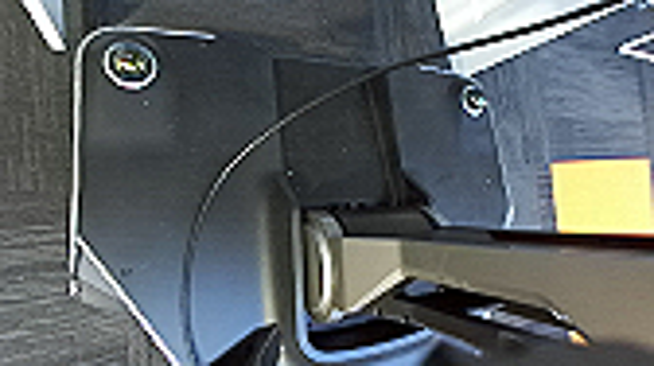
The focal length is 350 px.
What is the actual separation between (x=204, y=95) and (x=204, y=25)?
1.237 ft

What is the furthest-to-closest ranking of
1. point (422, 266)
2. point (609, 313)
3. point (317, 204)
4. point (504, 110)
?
1. point (504, 110)
2. point (317, 204)
3. point (422, 266)
4. point (609, 313)

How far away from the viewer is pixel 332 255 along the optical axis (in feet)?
1.194

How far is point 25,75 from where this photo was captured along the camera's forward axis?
57.7 centimetres

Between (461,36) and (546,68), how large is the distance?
56.8cm

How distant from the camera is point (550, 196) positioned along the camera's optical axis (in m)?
1.137

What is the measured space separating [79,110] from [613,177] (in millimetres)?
1591

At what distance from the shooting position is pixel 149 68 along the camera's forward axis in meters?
0.403

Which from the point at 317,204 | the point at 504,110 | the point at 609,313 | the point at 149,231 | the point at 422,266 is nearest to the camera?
the point at 609,313

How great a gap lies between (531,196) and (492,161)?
23.06 inches

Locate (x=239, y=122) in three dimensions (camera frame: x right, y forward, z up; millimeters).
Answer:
(-106, 447, 89)

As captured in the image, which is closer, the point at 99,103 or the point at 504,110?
the point at 99,103

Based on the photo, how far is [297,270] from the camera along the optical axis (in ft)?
1.323

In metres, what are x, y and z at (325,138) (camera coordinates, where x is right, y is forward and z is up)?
(0.004, 0.533, 0.082)

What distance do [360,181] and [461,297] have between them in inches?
10.18

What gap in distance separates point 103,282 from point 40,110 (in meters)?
0.409

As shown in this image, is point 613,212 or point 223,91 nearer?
point 223,91

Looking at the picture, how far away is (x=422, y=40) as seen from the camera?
3.170ft

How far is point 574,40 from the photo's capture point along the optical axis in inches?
49.37

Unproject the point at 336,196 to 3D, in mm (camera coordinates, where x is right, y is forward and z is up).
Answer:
(21, 510, -6)

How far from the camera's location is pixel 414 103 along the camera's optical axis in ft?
1.908

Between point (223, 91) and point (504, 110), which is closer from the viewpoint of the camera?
point (223, 91)

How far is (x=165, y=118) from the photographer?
0.408 meters
